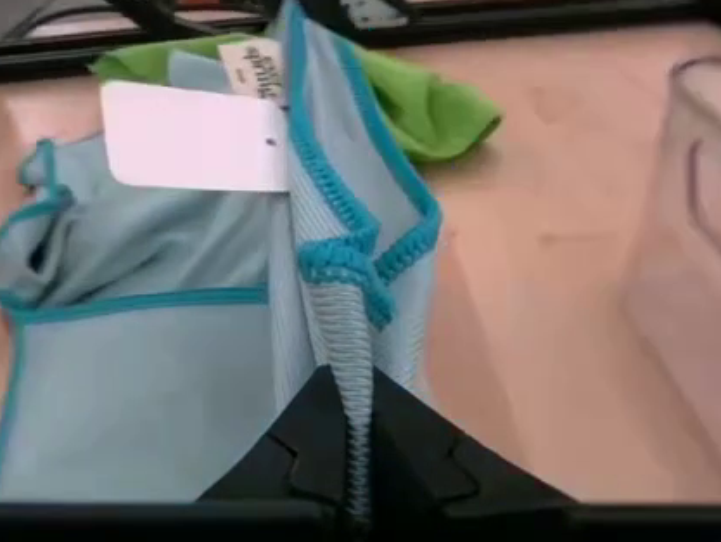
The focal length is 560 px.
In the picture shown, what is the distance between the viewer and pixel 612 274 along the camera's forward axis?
0.303 m

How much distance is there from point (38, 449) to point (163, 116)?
16.2cm

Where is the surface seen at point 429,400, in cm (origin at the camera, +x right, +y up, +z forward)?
(2.8, -5.5, 24.0)

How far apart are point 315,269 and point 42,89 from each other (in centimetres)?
53.4

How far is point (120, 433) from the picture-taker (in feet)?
0.727

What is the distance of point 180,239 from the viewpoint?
11.98 inches

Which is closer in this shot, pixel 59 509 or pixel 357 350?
pixel 59 509

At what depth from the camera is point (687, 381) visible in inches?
9.84

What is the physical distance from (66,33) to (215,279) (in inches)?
17.65

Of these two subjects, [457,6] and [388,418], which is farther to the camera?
[457,6]

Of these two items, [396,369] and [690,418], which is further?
[690,418]

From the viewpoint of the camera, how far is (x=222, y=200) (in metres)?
0.318

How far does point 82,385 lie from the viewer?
24.0cm

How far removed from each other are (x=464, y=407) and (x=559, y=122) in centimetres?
27.2

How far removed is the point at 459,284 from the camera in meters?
0.296

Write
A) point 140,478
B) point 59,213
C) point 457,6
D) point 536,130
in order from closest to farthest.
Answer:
point 140,478
point 59,213
point 536,130
point 457,6

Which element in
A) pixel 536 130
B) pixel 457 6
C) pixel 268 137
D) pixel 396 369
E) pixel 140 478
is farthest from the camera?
pixel 457 6

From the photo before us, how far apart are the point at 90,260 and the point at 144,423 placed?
10.4 cm

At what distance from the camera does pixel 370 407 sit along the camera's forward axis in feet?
0.280

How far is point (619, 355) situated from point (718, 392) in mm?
37

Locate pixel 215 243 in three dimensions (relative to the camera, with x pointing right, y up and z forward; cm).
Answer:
(-7.9, 1.5, 29.7)

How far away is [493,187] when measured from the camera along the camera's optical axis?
36.5 cm

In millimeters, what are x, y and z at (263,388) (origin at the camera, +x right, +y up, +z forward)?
(-42, -51, 239)
